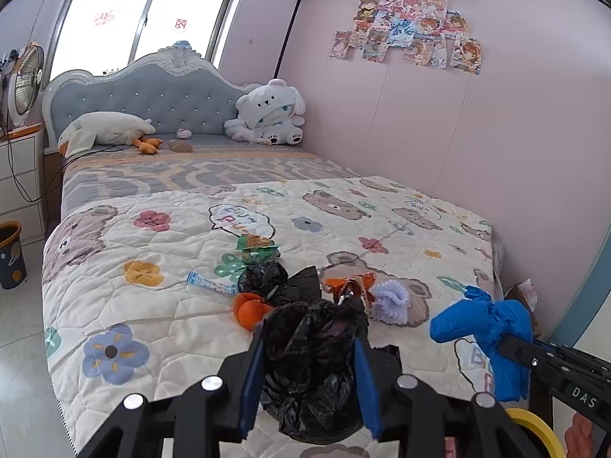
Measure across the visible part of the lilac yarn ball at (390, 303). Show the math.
True size ≈ 7.0 cm
Edge pixels: (390, 279), (390, 325)
Size in the image = 325 − 279 = 46 px
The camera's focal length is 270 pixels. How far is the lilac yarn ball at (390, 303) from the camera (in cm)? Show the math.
Depth = focal length × true size / size in the image = 270 × 7.0 / 46 = 41.1 cm
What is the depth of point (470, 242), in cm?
100.4
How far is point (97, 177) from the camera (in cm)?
67.4
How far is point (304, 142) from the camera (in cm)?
217.3
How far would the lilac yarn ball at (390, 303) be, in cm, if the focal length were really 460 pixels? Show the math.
Depth = focal length × true size / size in the image = 460 × 7.0 / 46 = 70.0 cm
